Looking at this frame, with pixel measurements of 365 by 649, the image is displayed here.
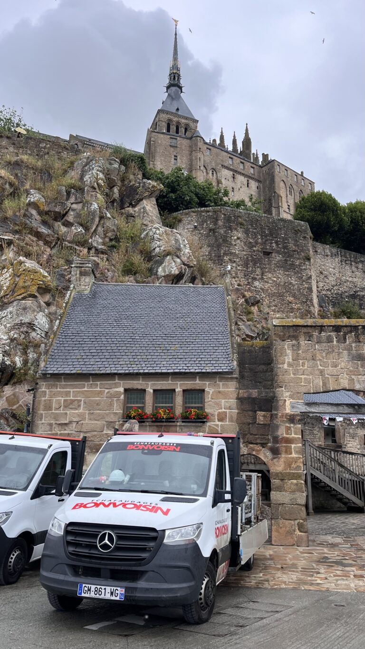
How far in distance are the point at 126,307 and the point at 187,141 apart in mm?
56993

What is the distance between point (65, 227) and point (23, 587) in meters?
20.4

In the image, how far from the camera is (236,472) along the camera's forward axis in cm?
704

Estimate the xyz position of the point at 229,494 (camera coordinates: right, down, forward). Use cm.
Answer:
(63, 226, 645)

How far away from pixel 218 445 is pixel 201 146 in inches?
2620

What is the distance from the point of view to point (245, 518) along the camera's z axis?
24.9 ft

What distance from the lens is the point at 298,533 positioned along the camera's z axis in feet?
35.4

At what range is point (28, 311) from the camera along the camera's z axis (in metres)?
17.7

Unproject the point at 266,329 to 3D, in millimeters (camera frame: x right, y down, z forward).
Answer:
(5017, 284, 29094)

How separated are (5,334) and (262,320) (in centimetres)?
1798

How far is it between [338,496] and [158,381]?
12025 mm

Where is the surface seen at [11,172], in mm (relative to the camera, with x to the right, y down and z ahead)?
(-9972, -8876, 28391)

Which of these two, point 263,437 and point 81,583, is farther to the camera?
point 263,437

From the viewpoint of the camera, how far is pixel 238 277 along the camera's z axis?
107 feet

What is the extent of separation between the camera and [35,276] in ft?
62.2

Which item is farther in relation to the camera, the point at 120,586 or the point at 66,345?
the point at 66,345

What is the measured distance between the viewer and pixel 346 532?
542 inches

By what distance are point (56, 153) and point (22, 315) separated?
18.2 meters

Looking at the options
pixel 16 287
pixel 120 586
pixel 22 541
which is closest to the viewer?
pixel 120 586

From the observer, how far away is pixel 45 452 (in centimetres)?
795

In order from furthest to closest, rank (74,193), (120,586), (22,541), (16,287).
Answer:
(74,193) > (16,287) > (22,541) > (120,586)

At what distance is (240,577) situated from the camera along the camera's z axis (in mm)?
7711

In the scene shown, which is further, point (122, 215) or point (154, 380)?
point (122, 215)
